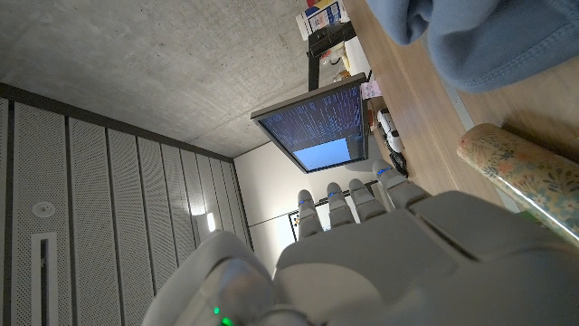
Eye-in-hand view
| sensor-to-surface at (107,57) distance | 40.0 inches |
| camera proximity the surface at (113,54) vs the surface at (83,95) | the surface at (113,54) |
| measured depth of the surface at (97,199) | 46.7 inches |
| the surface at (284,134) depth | 30.9 inches |
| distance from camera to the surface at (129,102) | 52.1 inches |
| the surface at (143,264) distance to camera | 51.2 inches |
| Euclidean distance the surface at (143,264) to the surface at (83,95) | 39.6 inches |
